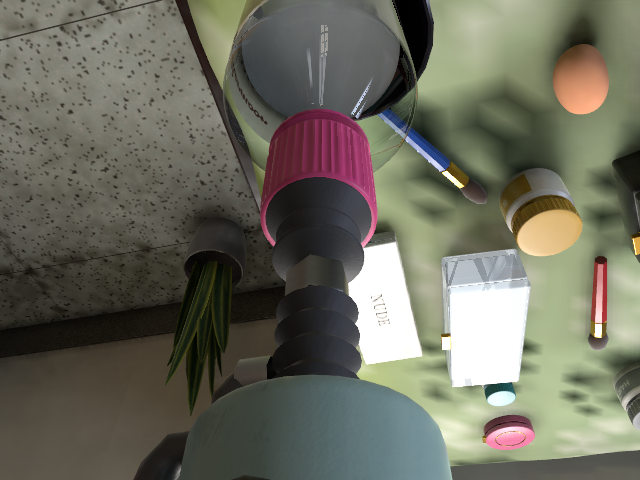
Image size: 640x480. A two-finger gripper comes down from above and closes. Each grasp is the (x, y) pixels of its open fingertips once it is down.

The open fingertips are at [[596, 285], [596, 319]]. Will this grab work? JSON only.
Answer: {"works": false, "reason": "too_narrow"}

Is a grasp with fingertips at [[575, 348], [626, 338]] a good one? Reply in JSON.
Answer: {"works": false, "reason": "off_balance"}

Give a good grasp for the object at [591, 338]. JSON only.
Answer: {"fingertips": [[579, 305], [612, 299]]}

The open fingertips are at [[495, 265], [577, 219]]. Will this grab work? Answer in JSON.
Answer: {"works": false, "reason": "slips"}

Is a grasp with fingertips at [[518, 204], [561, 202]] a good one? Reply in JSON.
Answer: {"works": false, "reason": "too_narrow"}

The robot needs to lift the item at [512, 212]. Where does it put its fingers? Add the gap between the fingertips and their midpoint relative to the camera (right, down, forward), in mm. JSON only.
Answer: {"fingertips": [[495, 229], [583, 191]], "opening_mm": 82, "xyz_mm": [201, -27, 491]}

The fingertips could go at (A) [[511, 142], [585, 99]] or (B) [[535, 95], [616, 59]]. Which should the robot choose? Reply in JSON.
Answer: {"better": "B", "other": "finger_hits_object"}

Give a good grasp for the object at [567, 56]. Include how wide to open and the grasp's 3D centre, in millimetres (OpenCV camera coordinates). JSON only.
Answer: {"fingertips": [[535, 83], [612, 61]], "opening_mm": 59, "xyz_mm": [203, -134, 426]}

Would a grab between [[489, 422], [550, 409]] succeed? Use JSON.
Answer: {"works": false, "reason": "finger_hits_object"}

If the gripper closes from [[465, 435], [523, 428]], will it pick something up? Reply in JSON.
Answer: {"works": false, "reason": "finger_hits_object"}

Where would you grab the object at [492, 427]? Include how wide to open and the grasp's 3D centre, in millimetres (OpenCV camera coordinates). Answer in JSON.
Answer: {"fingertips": [[476, 434], [537, 424]], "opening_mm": 90, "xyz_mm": [282, 286, 807]}

